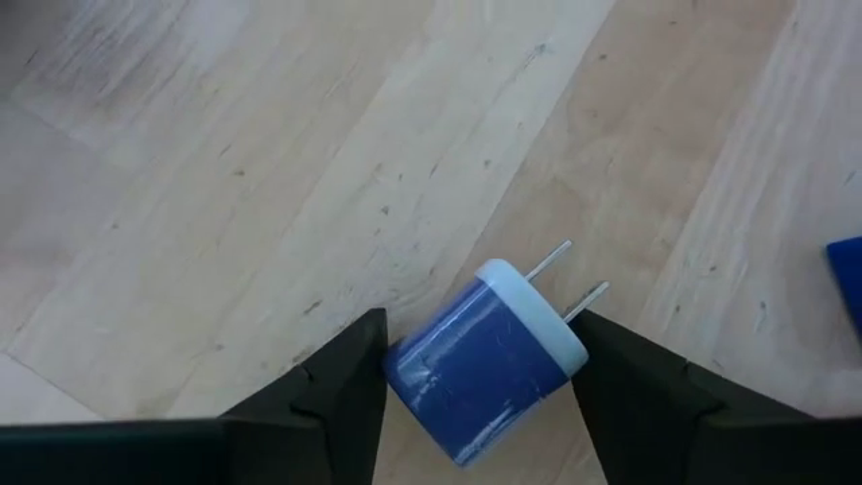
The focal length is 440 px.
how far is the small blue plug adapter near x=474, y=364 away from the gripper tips 0.029 meters
